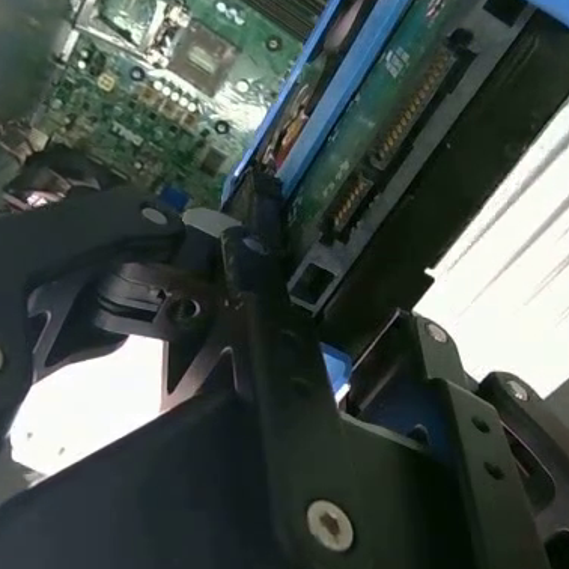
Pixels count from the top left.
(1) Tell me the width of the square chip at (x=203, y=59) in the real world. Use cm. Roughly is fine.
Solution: 4
